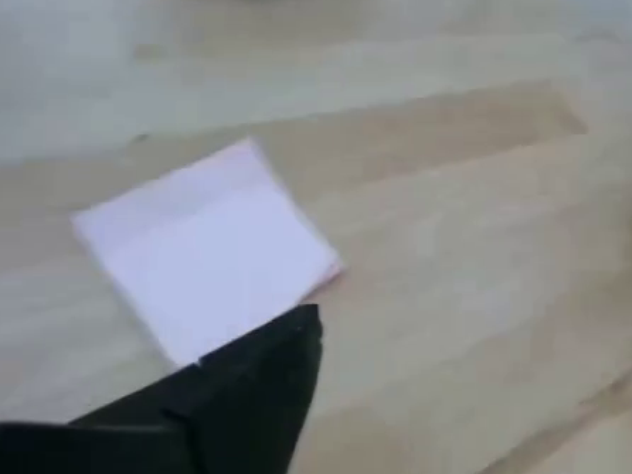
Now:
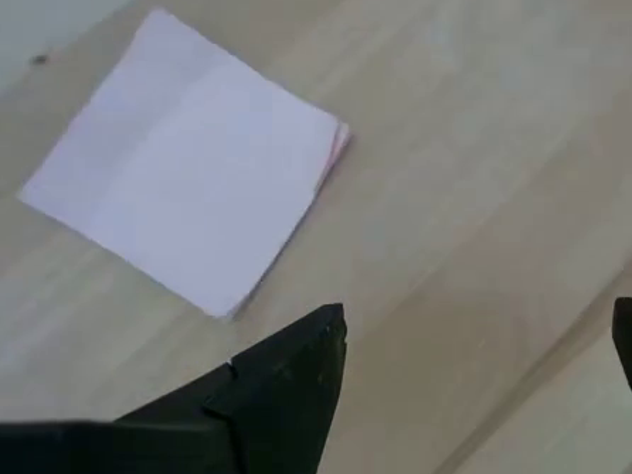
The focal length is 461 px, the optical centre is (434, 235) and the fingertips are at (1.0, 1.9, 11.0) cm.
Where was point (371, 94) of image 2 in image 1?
[369, 246]
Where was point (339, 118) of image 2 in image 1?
[339, 253]
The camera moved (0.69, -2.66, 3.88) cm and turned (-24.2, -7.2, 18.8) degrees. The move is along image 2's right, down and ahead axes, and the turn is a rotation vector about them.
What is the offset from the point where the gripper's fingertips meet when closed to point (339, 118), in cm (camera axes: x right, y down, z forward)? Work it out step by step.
Same point in image 1: (339, 253)
Lens distortion: small
With the camera's turn undone = (339, 253) rotated by (24.2, 7.2, -18.8) degrees = (372, 77)
Disparity in y = 77 − 118 = -41 px
Pixels from centre = 77 − 235 = -158 px
Depth = (focal length × move down − pixels from centre × move ahead) / disparity = (461 × (-2.66) − (-158) × 3.88) / (-41) = (-1226.26 − (-613.04)) / (-41) = -613.22 / (-41) = 15.0 cm
Right of the camera = (x − centre x) × depth / focal length = (339 − 434) × 15.0 / 461 = -3.1 cm
Down from the camera = (y − centre y) × depth / focal length = (118 − 235) × 15.0 / 461 = -3.8 cm
From the fingertips = (right, down, depth) − fingertips = (-3.1, -3.8, 15.0) − (1.0, 1.9, 11.0) = (-4.1, -5.7, 4.0) cm
Would closing now pinch that exact spot? no
